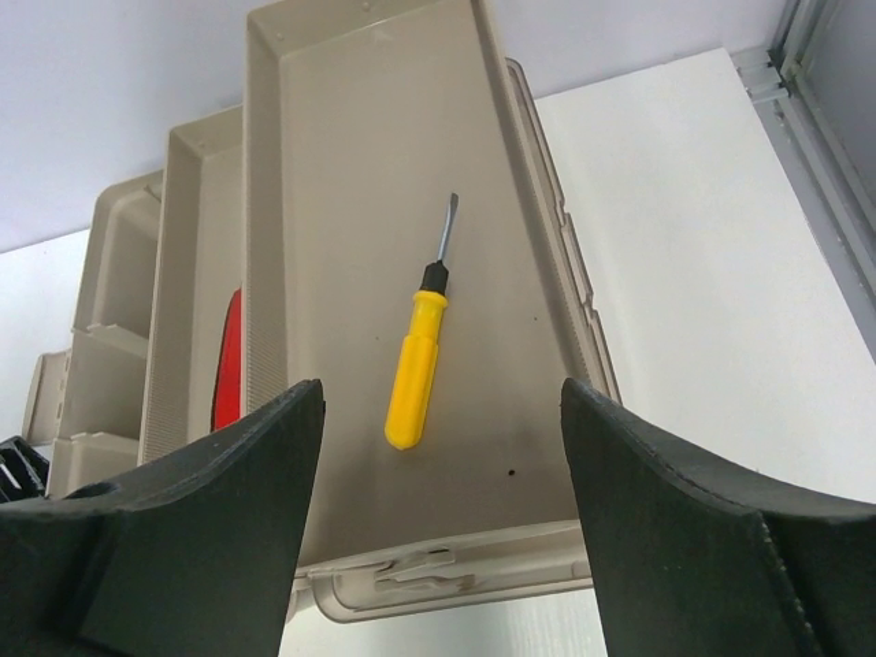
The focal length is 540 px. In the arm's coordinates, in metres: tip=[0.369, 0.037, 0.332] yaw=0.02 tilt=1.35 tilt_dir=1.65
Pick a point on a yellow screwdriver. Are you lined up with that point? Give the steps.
Yellow screwdriver: at (415, 370)
Spot straight below the gripper: (511, 474)
Offset right in the image: about -0.043 m
Offset up in the image: about 0.051 m
Image right, in the arm's axes = (cos(yaw), sin(yaw)) = (cos(0.02), sin(0.02)) = (1.000, 0.020)
Image up, in the arm's axes = (-sin(yaw), cos(yaw)) = (-0.020, 1.000)
Move = offset right * image right + offset up * image up = -0.043 * (1.000, 0.020) + 0.051 * (-0.020, 1.000) = (-0.044, 0.050) m
Target = tip + move = (0.369, 0.037) + (-0.044, 0.050) = (0.325, 0.087) m
Distance to move = sqrt((-0.044)^2 + 0.050^2) = 0.067 m
Lined up (within 0.02 m)? 0.067 >= 0.02, so no
